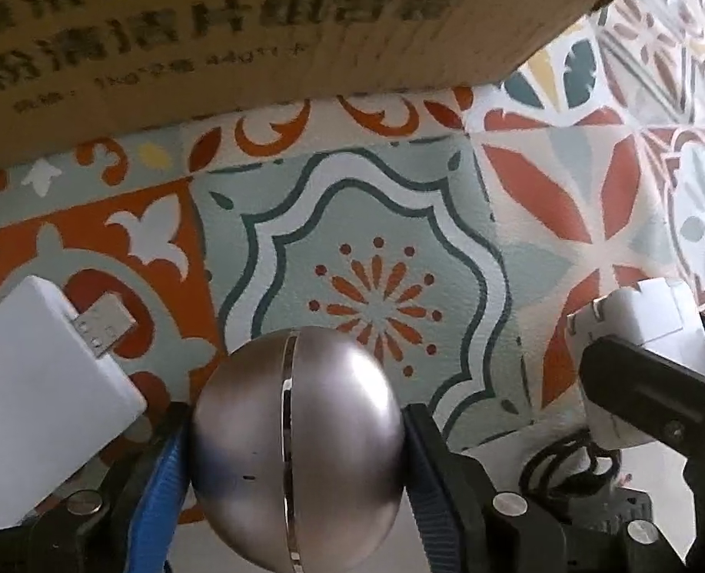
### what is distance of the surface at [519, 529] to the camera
The surface at [519, 529] sits about 2.7 in away.

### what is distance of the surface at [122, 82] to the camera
The surface at [122, 82] sits about 3.6 in away.

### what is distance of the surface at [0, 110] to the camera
The surface at [0, 110] sits about 3.1 in away.

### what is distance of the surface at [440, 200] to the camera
The surface at [440, 200] sits about 5.7 in away.

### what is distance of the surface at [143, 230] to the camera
The surface at [143, 230] sits about 4.9 in away.

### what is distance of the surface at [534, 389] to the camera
The surface at [534, 389] sits about 5.8 in away.

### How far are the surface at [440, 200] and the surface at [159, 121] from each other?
The distance is about 3.4 in.

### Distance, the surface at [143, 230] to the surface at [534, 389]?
It's about 5.2 in.

